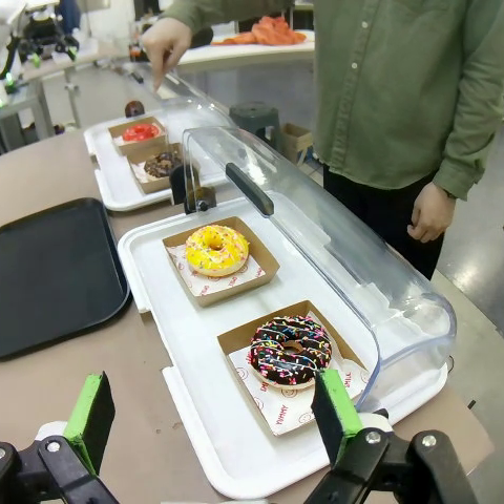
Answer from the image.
In the camera's frame, what displacement brings the black tray at pixel (50,280) to where the white tray at pixel (249,462) is? Give left/right, up/down and forward/back. Measure in mm. Use signs: + is right and down and forward. Format: JSON
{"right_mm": 315, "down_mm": 175, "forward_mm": -213}
Quick one: in the image, is the chocolate donut at pixel (289,370) down or up from the white tray at pixel (249,462)? Format: JSON
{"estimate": "up"}
The location of the yellow donut at pixel (216,249): how do I move the white tray at pixel (249,462) there, using the camera's left/right, up/down and forward/back? Measure in mm. Positive means right and down and forward. Format: JSON
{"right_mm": -43, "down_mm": -225, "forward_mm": 214}
